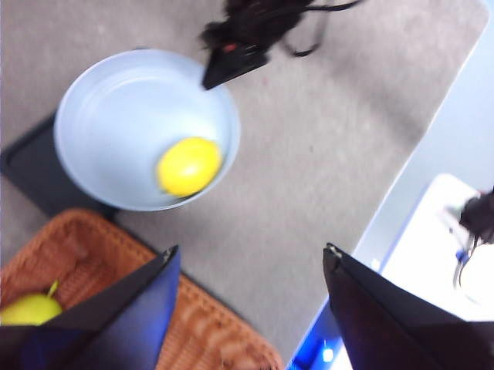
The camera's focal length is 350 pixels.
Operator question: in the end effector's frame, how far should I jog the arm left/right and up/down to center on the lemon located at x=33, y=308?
Go 8.3 inches left and 6.2 inches down.
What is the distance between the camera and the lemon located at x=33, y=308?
Roughly 13.2 inches.
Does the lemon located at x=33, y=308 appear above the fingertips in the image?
No.
